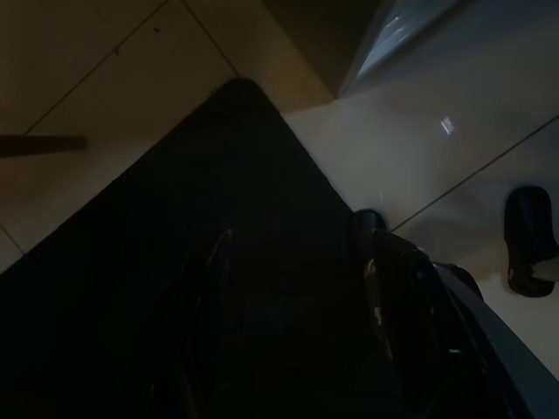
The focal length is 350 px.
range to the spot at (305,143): 621 mm
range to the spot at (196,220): 674 mm
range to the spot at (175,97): 639 mm
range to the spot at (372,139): 609 mm
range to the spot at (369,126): 605 mm
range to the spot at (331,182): 628 mm
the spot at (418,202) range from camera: 620 mm
